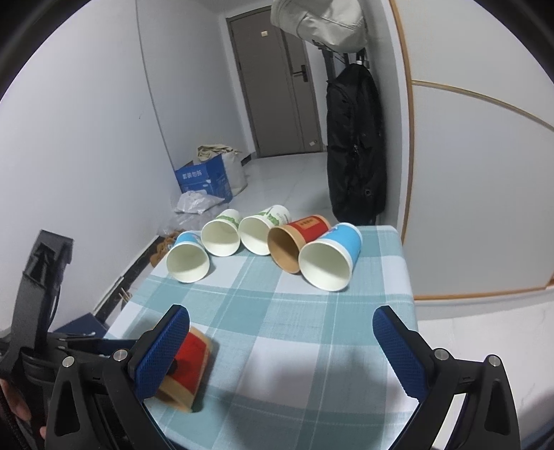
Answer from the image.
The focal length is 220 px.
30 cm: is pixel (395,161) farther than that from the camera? Yes.
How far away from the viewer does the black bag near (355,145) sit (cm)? 48.0 cm.
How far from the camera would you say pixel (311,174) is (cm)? 187.5 cm.
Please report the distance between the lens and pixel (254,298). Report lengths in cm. 28.5 cm.
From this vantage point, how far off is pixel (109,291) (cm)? 88.5 cm.
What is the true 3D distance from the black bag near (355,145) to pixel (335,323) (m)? 0.414 m.
